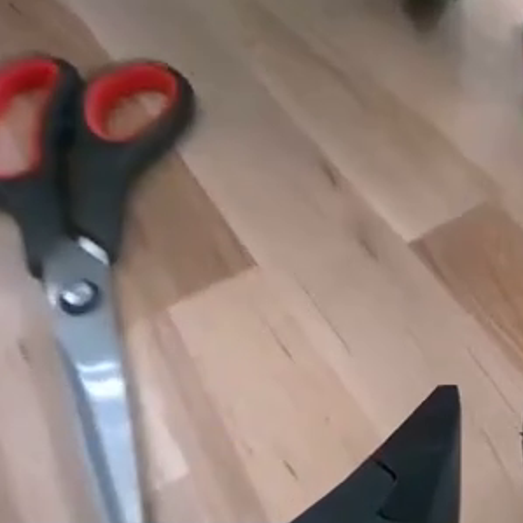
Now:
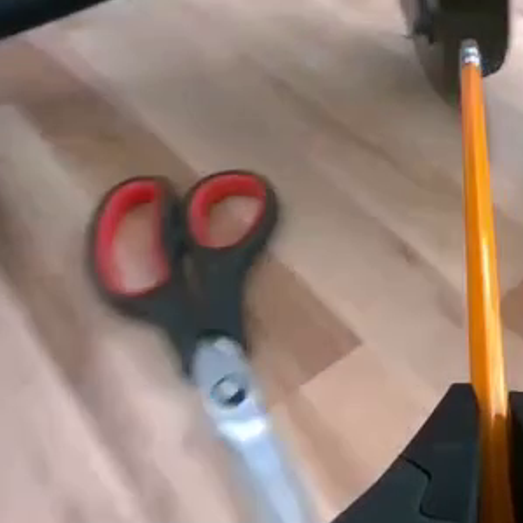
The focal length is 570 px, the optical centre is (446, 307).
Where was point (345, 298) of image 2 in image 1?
[247, 213]
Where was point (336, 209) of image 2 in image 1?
[261, 118]
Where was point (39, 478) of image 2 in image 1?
out of view
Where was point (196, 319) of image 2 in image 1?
[64, 216]
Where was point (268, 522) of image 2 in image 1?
[91, 453]
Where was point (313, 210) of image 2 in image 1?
[235, 117]
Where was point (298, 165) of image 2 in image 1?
[229, 68]
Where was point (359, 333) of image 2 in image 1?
[254, 253]
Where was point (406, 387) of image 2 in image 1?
[294, 319]
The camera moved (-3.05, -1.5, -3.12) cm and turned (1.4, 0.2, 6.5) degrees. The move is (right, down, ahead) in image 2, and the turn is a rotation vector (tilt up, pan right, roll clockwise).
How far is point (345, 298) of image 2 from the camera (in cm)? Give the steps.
Match in image 1: (247, 213)
Lens distortion: small
Without the rotation = (247, 213) rotated by (-1.4, -0.2, -6.5) degrees = (237, 250)
Parallax in x = 237 − 345 = -108 px
Pixels from centre = 237 − 446 = -209 px
Depth = (focal length × move right − pixels from centre × move ahead) ÷ parallax = (570 × (-3.05) − (-209) × (-3.12)) ÷ (-108) = (-1738.5 − 652.08) ÷ (-108) = -2390.58 ÷ (-108) = 22.1 cm
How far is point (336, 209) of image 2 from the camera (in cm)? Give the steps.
Match in image 1: (261, 118)
Lens distortion: small
Without the rotation = (261, 118) rotated by (-1.4, -0.2, -6.5) degrees = (241, 155)
Parallax in x = 241 − 336 = -95 px
Pixels from centre = 241 − 446 = -205 px
Depth = (focal length × move right − pixels from centre × move ahead) ÷ parallax = (570 × (-3.05) − (-205) × (-3.12)) ÷ (-95) = (-1738.5 − 639.6) ÷ (-95) = -2378.1 ÷ (-95) = 25.0 cm
